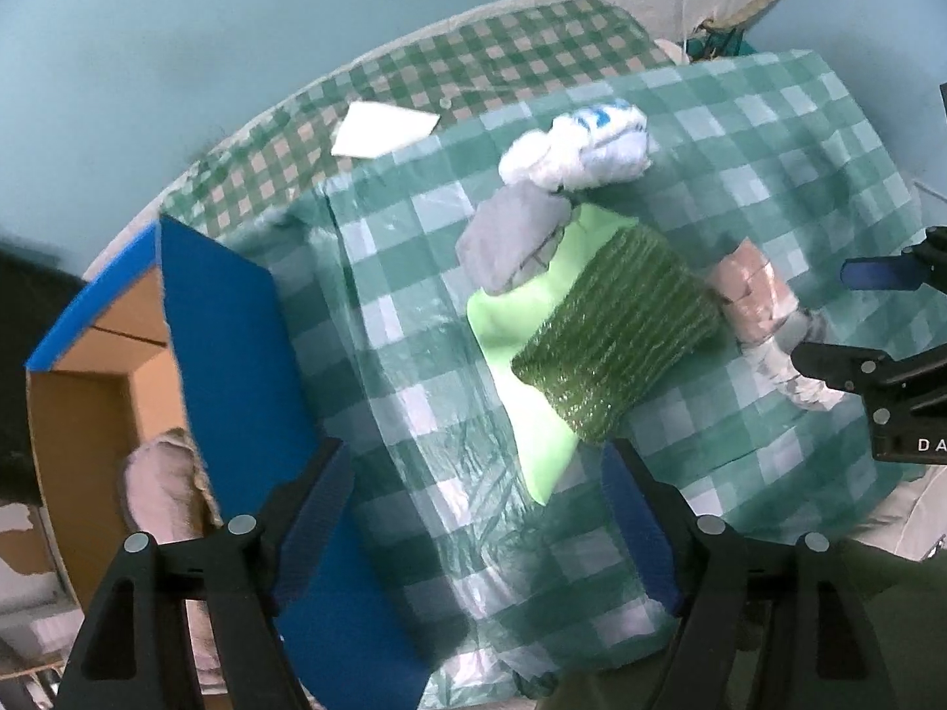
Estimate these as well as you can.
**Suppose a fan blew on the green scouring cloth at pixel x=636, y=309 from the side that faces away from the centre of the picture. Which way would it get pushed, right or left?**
left

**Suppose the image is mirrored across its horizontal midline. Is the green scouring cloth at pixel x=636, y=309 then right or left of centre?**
right

